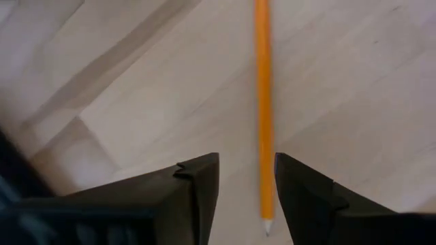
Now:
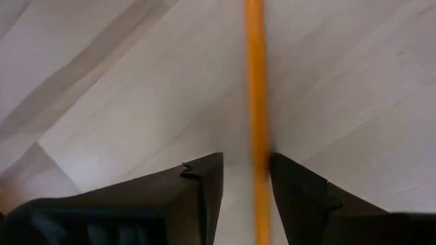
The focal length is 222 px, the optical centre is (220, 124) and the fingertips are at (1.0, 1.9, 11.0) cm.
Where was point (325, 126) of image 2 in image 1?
[318, 100]
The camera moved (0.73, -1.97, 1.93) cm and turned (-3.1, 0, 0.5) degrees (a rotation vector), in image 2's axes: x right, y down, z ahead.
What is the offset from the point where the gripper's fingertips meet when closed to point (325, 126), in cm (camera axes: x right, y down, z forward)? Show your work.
In image 1: (318, 100)
Lens distortion: small
Corrected for the turn = (318, 100) rotated by (3.1, 0, -0.5) degrees = (318, 87)
Shift in y = 87 - 126 = -39 px
Pixels from centre = 87 - 124 = -37 px
Depth = (focal length * move down - pixels from centre * move ahead) / shift = (222 * (-1.97) - (-37) * 1.93) / (-39) = (-437.34 - (-71.41)) / (-39) = -365.93 / (-39) = 9.4 cm
Right of the camera = (x - centre x) * depth / focal length = (325 - 220) * 9.4 / 222 = 4.4 cm
Down from the camera = (y - centre y) * depth / focal length = (126 - 124) * 9.4 / 222 = 0.1 cm
From the fingertips = (right, down, depth) - fingertips = (4.4, 0.1, 9.4) - (1.0, 1.9, 11.0) = (3.4, -1.8, -1.6) cm
Between the fingers? no
